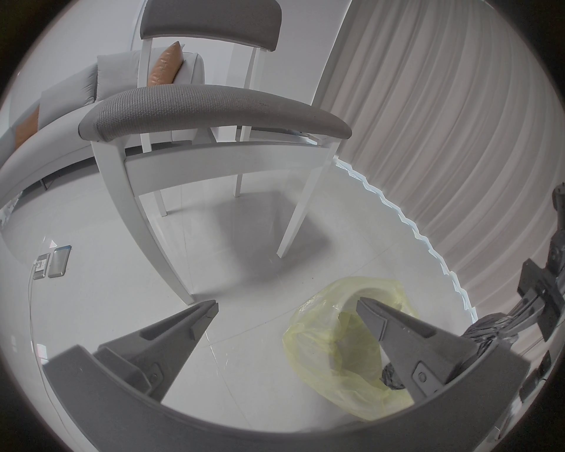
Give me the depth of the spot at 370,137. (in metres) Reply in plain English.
The estimated depth of the spot at 370,137 from the camera is 1.179 metres.
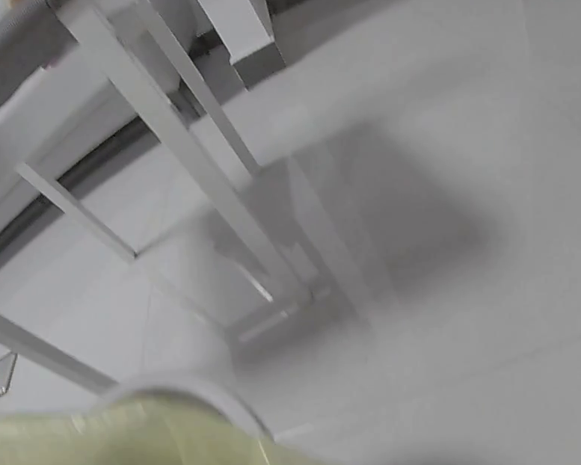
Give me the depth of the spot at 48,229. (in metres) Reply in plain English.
The estimated depth of the spot at 48,229 from the camera is 1.368 metres.
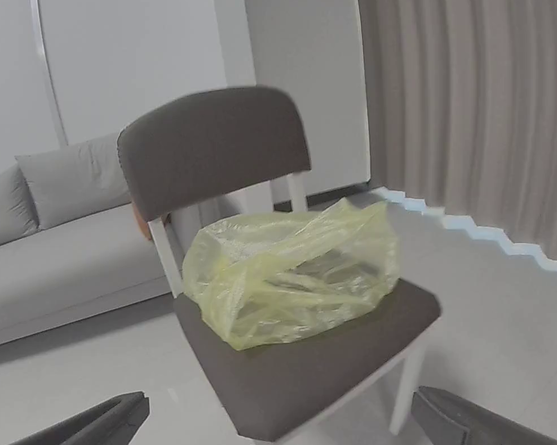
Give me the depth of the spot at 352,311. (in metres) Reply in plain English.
The estimated depth of the spot at 352,311 from the camera is 0.413 metres.
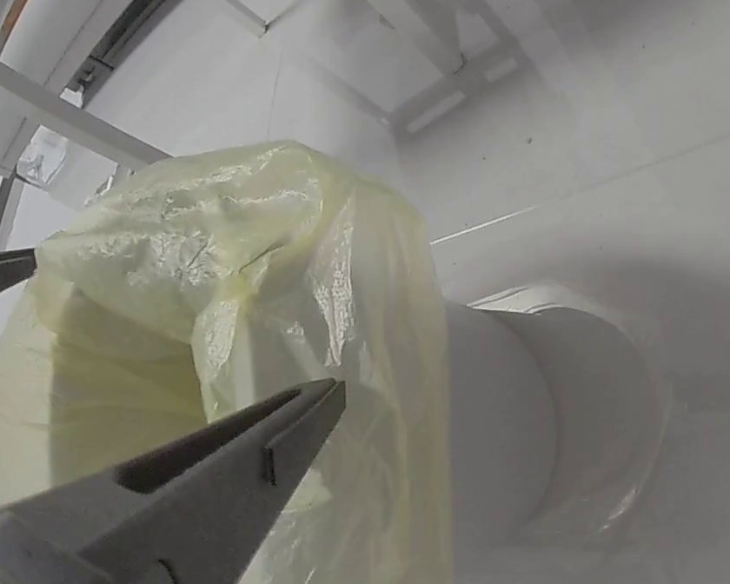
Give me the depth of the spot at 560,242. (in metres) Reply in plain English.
The estimated depth of the spot at 560,242 from the camera is 0.307 metres.
